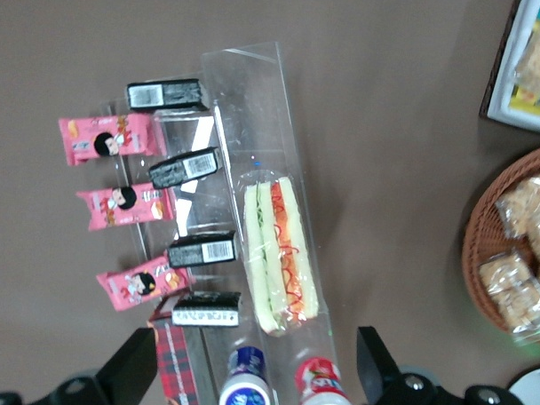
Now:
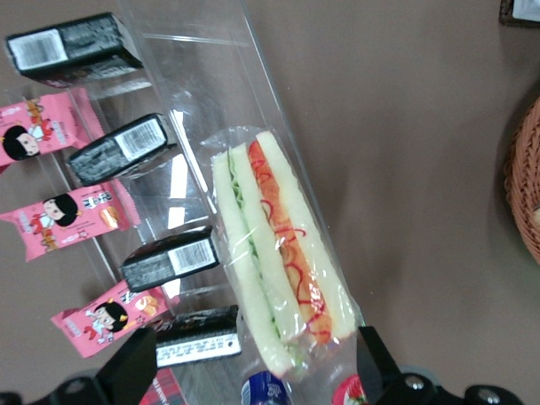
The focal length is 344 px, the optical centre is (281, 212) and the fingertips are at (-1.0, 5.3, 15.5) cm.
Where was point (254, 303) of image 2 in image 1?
[259, 288]
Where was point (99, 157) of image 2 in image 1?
[170, 172]
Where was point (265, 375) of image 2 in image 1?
[249, 349]
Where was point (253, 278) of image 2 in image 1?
[261, 273]
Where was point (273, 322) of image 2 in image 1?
[269, 301]
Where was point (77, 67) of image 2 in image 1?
[167, 109]
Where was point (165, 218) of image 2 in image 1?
[196, 218]
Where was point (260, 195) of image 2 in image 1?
[274, 221]
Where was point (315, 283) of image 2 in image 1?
[298, 283]
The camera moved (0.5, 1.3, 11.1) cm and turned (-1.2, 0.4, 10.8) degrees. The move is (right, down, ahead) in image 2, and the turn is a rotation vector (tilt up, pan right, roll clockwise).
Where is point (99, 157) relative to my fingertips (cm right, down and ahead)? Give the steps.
Match in image 1: (170, 172)
Lens distortion: small
Corrected for the turn = (170, 172) rotated by (1.2, -0.4, -10.8) degrees = (161, 186)
Disparity in x = 161 - 99 = 62 px
Pixels from centre = 161 - 281 = -120 px
Depth = (focal length * move right - pixels from centre * move ahead) / disparity = (344 * 0.5 - (-120) * 11.1) / 62 = (172 - (-1332)) / 62 = 1504 / 62 = 24.3 cm
Right of the camera = (x - centre x) * depth / focal length = (99 - 281) * 24.3 / 344 = -12.9 cm
Down from the camera = (y - centre y) * depth / focal length = (157 - 212) * 24.3 / 344 = -3.9 cm
From the fingertips = (right, down, depth) - fingertips = (-12.9, -3.9, 24.3) - (-1.0, 5.3, 15.5) = (-11.9, -9.2, 8.8) cm
Between the fingers? no
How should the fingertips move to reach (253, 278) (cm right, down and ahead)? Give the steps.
Match in image 1: (261, 273)
Lens distortion: small
Corrected for the turn = (261, 273) rotated by (1.2, -0.4, -10.8) degrees = (270, 269)
Disparity in x = 270 - 253 = 17 px
Pixels from centre = 270 - 281 = -11 px
Depth = (focal length * move right - pixels from centre * move ahead) / disparity = (344 * 0.5 - (-11) * 11.1) / 17 = (172 - (-122.1)) / 17 = 294.1 / 17 = 17.3 cm
Right of the camera = (x - centre x) * depth / focal length = (253 - 281) * 17.3 / 344 = -1.4 cm
Down from the camera = (y - centre y) * depth / focal length = (278 - 212) * 17.3 / 344 = 3.3 cm
From the fingertips = (right, down, depth) - fingertips = (-1.4, 3.3, 17.3) - (-1.0, 5.3, 15.5) = (-0.4, -2.0, 1.8) cm
Between the fingers? no
